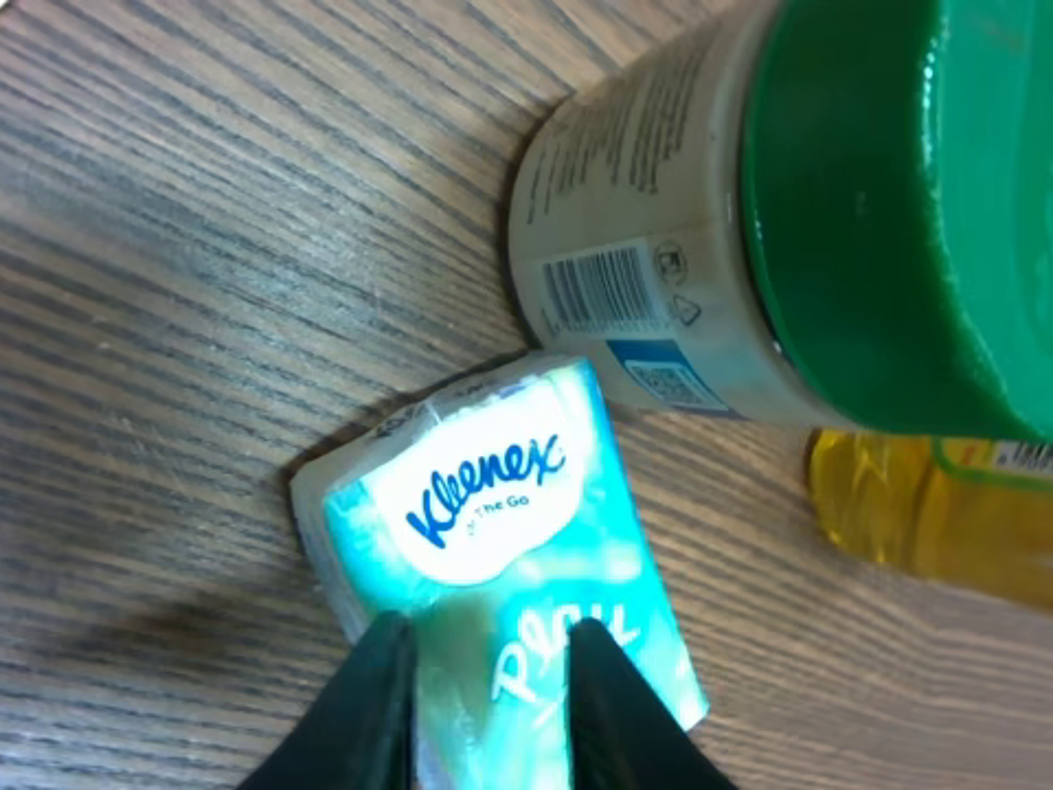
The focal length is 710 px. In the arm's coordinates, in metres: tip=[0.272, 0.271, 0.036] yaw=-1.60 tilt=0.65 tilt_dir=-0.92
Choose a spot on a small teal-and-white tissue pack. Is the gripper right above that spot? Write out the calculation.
Small teal-and-white tissue pack: pixel (470, 534)
Where the gripper would land: (475, 628)
Offset right in the image ≈ 0.001 m
Offset up in the image ≈ 0.014 m
Image right, in the arm's axes = (cos(yaw), sin(yaw)) = (cos(-1.60), sin(-1.60)) = (-0.029, -1.000)
Image up, in the arm's axes = (-sin(yaw), cos(yaw)) = (1.000, -0.029)
Move = offset right · image right + offset up · image up = 0.001 · (-0.029, -1.000) + 0.014 · (1.000, -0.029) = (0.014, -0.001) m
Target = tip + move = (0.272, 0.271) + (0.014, -0.001) = (0.286, 0.270) m
Distance to move = √(0.014² + (-0.001)²) = 0.014 m
Lined up (within 0.02 m)? 0.014 < 0.02, so yes
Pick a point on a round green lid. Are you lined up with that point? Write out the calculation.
Round green lid: pixel (979, 132)
Where the gripper would land: (475, 628)
Offset right in the image ≈ 0.028 m
Offset up in the image ≈ 0.062 m
Image right, in the arm's axes = (cos(yaw), sin(yaw)) = (cos(-1.60), sin(-1.60)) = (-0.029, -1.000)
Image up, in the arm's axes = (-sin(yaw), cos(yaw)) = (1.000, -0.029)
Move = offset right · image right + offset up · image up = 0.028 · (-0.029, -1.000) + 0.062 · (1.000, -0.029) = (0.061, -0.030) m
Target = tip + move = (0.272, 0.271) + (0.061, -0.030) = (0.333, 0.241) m
Distance to move = √(0.061² + (-0.030)²) = 0.068 m
Lined up (within 0.02 m)? 0.068 ≥ 0.02, so no
